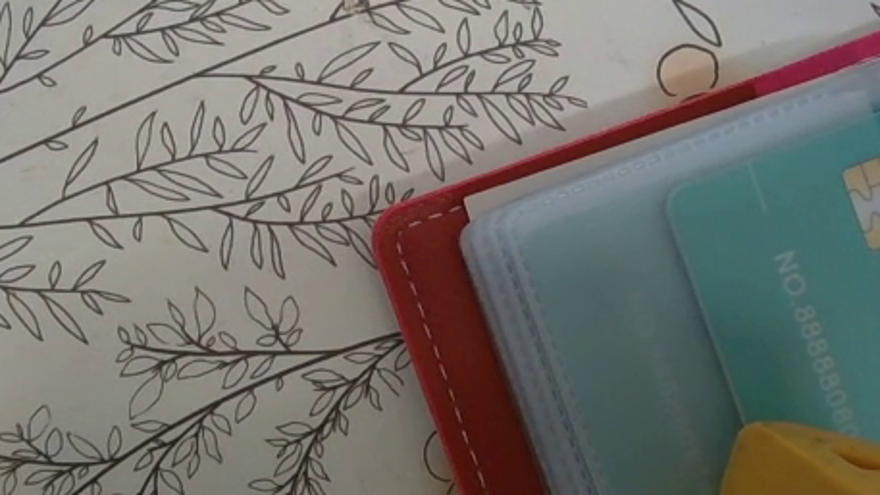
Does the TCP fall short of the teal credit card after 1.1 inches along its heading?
no
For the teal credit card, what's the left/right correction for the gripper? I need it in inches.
right 2.3 inches
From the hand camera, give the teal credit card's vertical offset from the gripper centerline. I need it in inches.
up 0.9 inches
